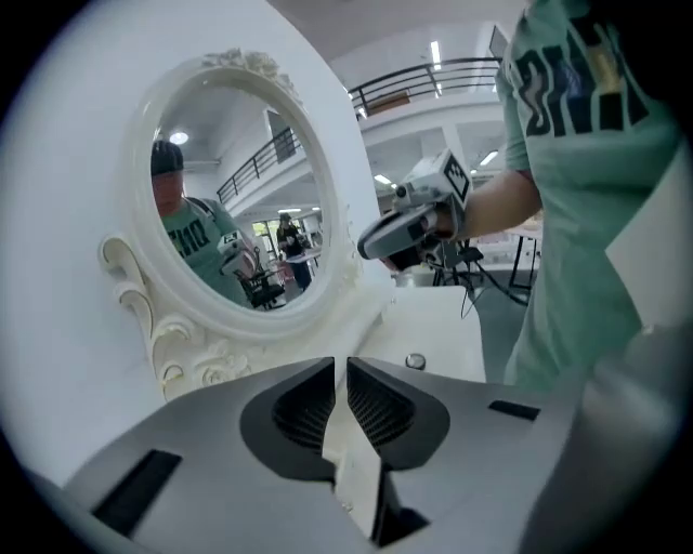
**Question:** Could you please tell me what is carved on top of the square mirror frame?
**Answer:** The mirror frame is actually oval rather than square, and it has carved flowers on top.

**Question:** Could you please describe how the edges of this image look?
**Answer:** Dark and curved, with fisheye distortion

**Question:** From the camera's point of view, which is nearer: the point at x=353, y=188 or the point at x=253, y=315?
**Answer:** The point at x=253, y=315

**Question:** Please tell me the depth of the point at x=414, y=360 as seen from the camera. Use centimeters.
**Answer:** Roughly 33.1 cm

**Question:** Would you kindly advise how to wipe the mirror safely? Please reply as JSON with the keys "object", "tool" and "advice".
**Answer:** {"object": "mirror", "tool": "soft cloth", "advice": "Wipe the glass gently and avoid pressing on or catching the carved frame."}

